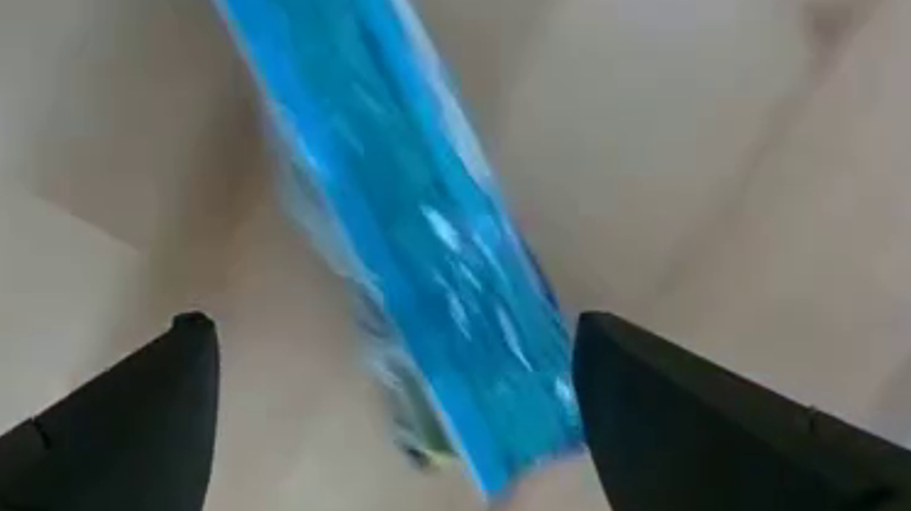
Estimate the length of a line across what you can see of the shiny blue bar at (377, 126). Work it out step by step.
True size ≈ 2.9 cm
Edge pixels: (282, 172), (454, 90)
Apparent size = √((454 − 282)² + (172 − 90)²) = 191 px
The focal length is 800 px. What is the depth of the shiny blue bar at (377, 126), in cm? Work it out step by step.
Depth = focal length × true size / apparent size = 800 × 2.9 / 191 = 12.1 cm
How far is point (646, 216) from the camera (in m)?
0.142
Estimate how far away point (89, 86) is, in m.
0.143
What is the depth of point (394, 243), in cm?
11.8
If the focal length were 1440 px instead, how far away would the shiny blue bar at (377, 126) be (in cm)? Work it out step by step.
Depth = focal length × true size / apparent size = 1440 × 2.9 / 191 = 21.9 cm
